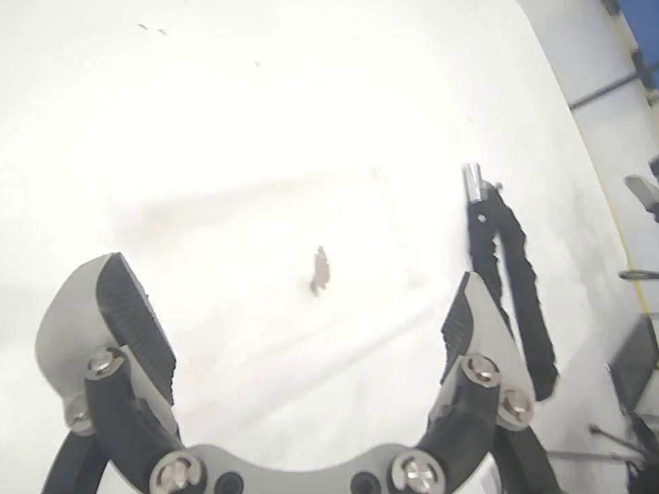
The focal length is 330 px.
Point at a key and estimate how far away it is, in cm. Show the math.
Position in the image: (319, 280)
Edges: (317, 295), (325, 252)
Apparent size = √((325 − 317)² + (295 − 252)²) = 44 px
Real size ≈ 3.7 cm
Depth = focal length × real size ÷ apparent size = 330 × 3.7 ÷ 44 = 27.8 cm
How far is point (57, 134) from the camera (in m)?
0.211
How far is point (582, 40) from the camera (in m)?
2.565
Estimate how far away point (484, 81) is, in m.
0.469
